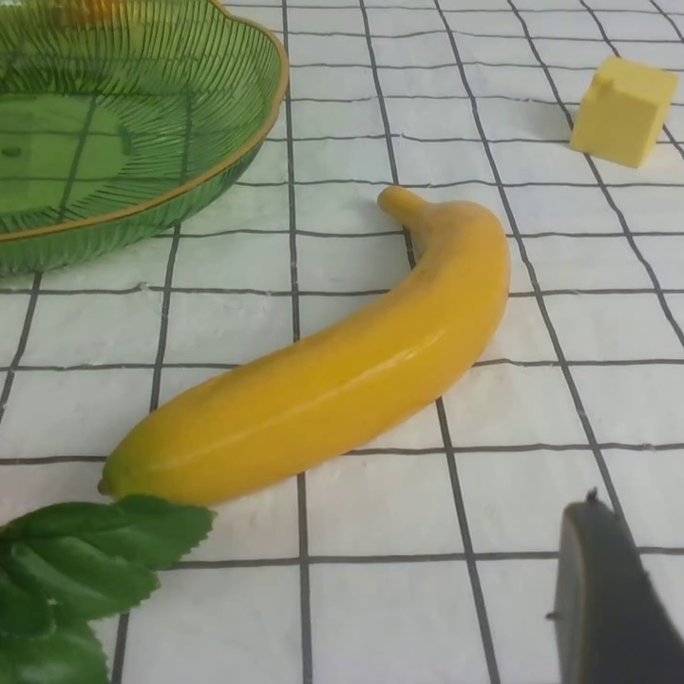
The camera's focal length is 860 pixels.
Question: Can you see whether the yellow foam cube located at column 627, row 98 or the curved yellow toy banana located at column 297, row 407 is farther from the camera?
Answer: The yellow foam cube.

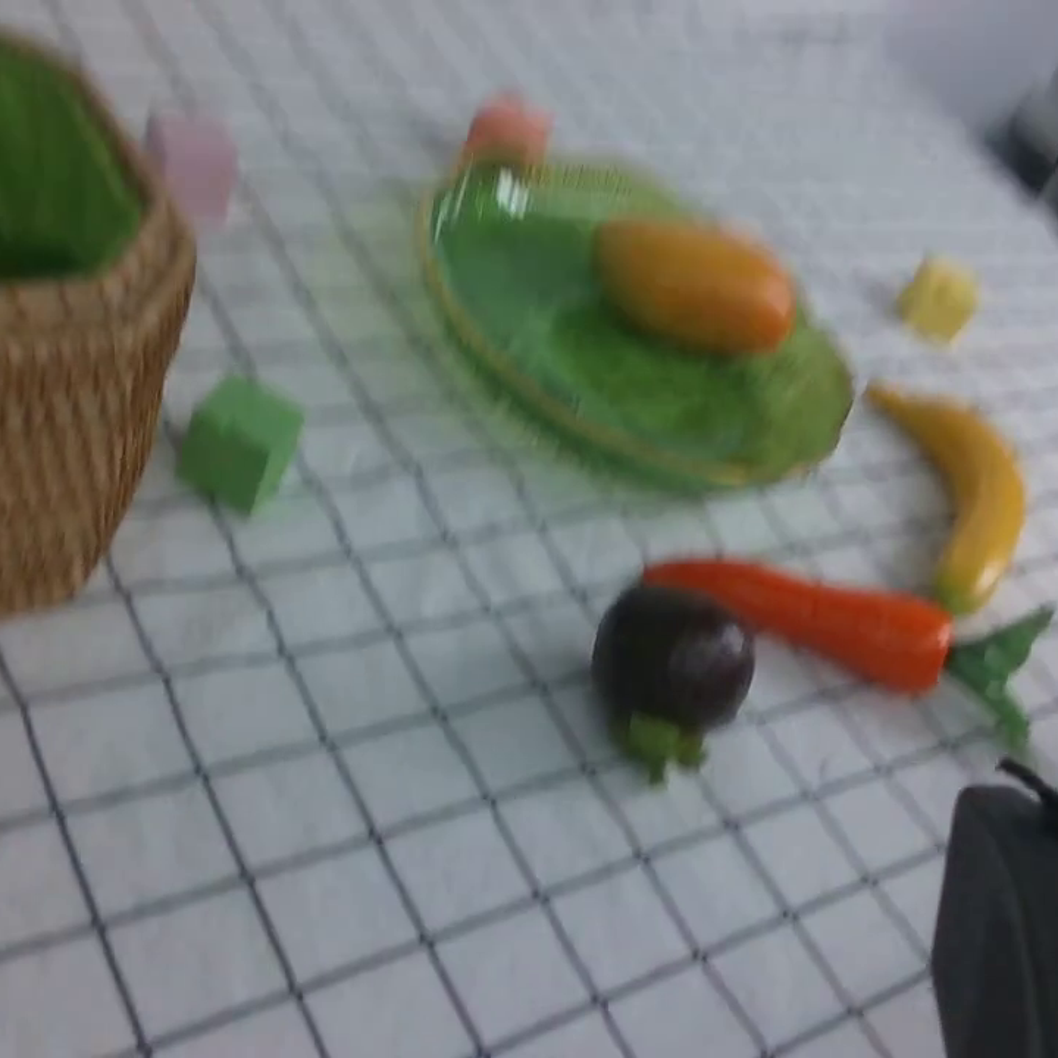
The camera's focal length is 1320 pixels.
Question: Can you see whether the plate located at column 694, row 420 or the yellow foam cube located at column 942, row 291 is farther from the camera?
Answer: The yellow foam cube.

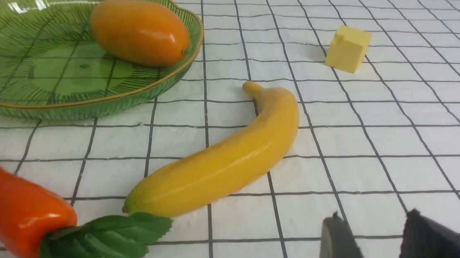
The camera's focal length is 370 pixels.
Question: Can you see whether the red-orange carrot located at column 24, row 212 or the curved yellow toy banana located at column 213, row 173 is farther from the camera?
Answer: The curved yellow toy banana.

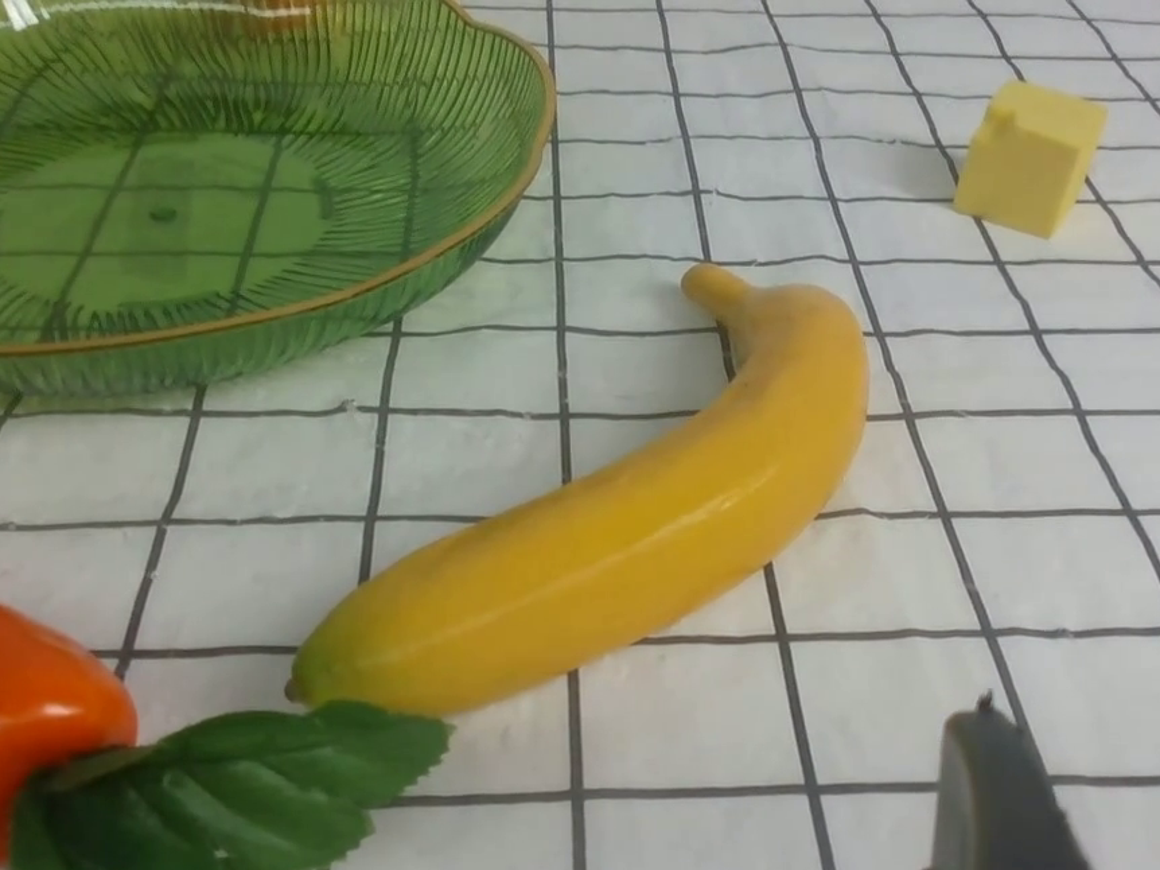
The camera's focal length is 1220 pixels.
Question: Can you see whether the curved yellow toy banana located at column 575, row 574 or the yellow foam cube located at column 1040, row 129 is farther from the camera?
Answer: The yellow foam cube.

